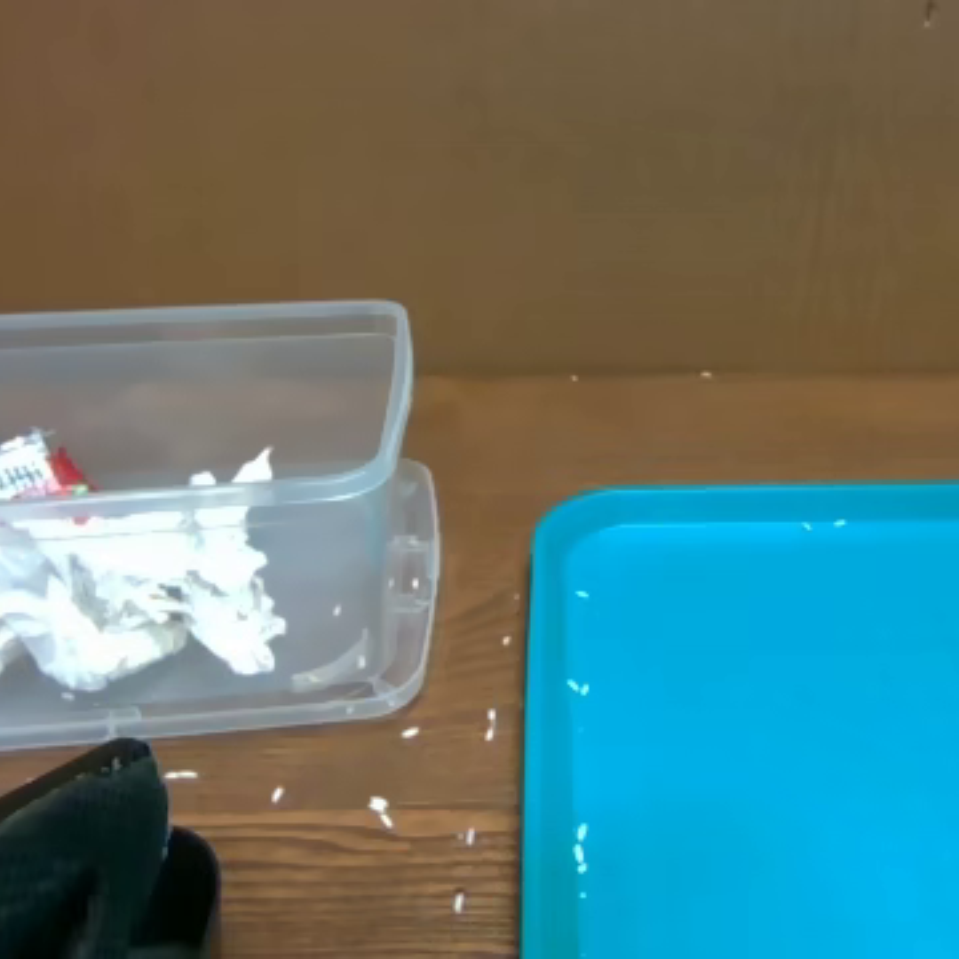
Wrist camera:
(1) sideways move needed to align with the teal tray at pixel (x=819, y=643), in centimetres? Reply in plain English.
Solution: Just about 10.1 centimeters right.
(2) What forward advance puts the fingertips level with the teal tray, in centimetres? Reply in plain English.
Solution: Around 23.1 centimeters forward.
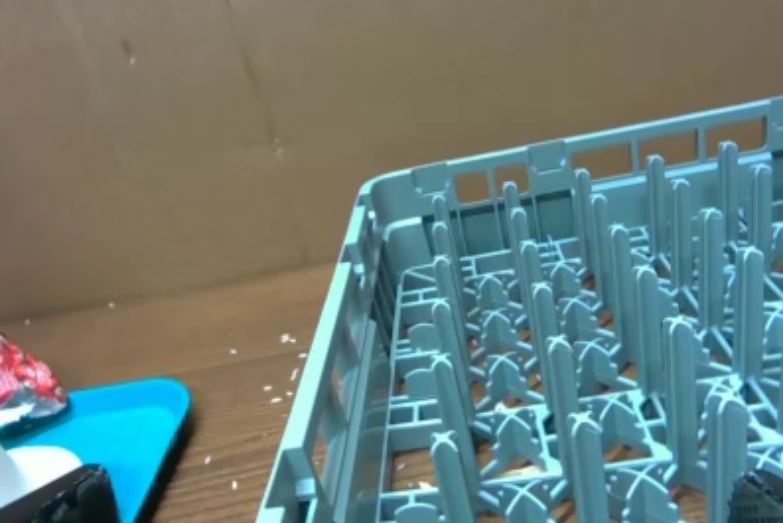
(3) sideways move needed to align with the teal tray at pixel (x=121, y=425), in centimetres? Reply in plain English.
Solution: Just about 21.4 centimeters left.
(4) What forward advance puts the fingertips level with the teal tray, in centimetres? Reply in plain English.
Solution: Around 29.1 centimeters forward.
